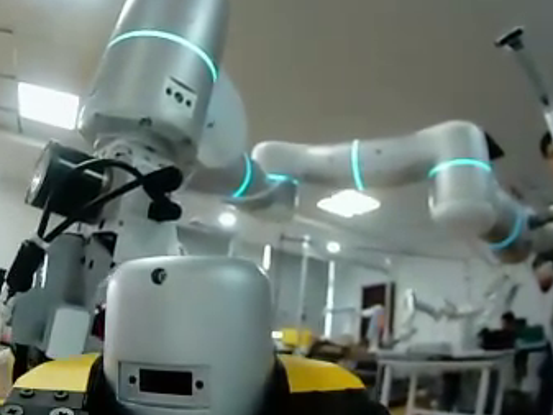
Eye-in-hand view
Input: How much extra distance from the camera does the spot at pixel (442, 263) have compared with the spot at pixel (448, 100)? Roughly is fine. Write numbers in words.
Output: two hundred fifty-two centimetres
Input: What's the distance from my viewpoint to the spot at pixel (465, 50)? Roughly is fine. Write numbers in words.
Output: one hundred ninety-five centimetres
Input: What's the distance from my viewpoint to the spot at pixel (28, 20)? Roughly is fine. Write numbers in words.
Output: one hundred sixty-five centimetres
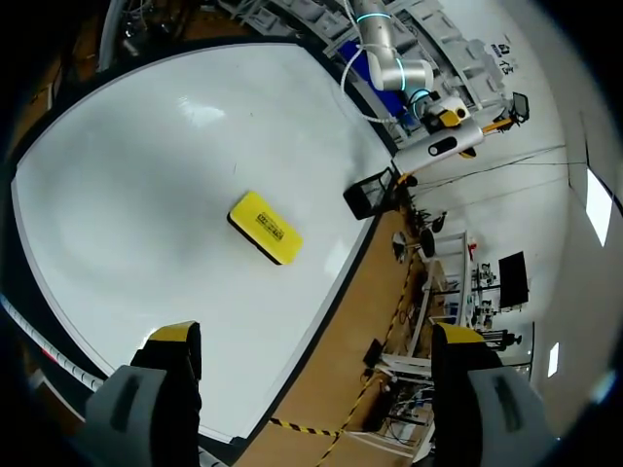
Input: How much extra distance from the camera does the black holder seen at (374, 193) have compared with the spot at pixel (199, 175)? Roughly is fine. Write numbers in words.
Output: fifteen centimetres
Input: What's the distance from my viewpoint to the eraser seen at (265, 227)? Roughly is fine. Write numbers in words.
Output: twenty-seven centimetres
Input: What's the distance from my viewpoint to the spot at pixel (320, 92)? Roughly is fine. Write numbers in words.
Output: forty-eight centimetres
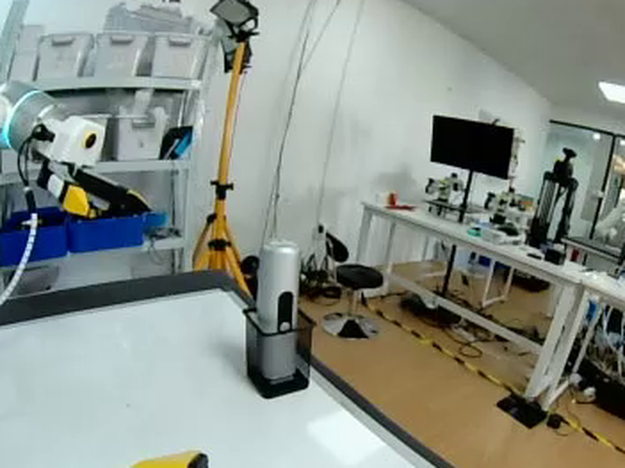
Input: How much extra distance from the camera does the spot at pixel (542, 136) have compared with the spot at pixel (378, 191)? Roughly is fine. Write numbers in words.
Output: one hundred fifty-nine centimetres
Input: What's the distance from my viewpoint to the spot at pixel (342, 258)? Roughly is fine. Write numbers in words.
Output: two hundred thirteen centimetres
Input: What's the distance from my viewpoint to the spot at pixel (599, 333)? Roughly is fine. Write numbers in words.
Output: two hundred six centimetres
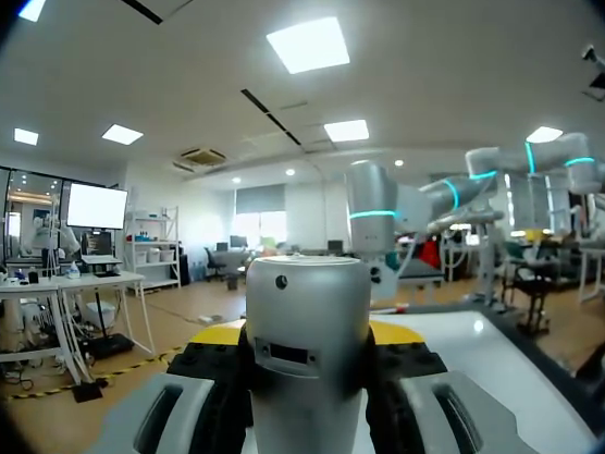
Input: How much extra distance from the camera does the spot at pixel (280, 231) have compared with the spot at pixel (151, 145)? Roughly is fine. Write numbers in words.
Output: two hundred forty-eight centimetres
Input: What's the distance from my viewpoint to the spot at pixel (497, 123)? Roughly is fine. Write numbers in words.
Output: two hundred twenty-seven centimetres
Input: What's the distance from my viewpoint to the spot at pixel (301, 118)? Roughly is fine. Write numbers in words.
Output: two hundred eighty-eight centimetres
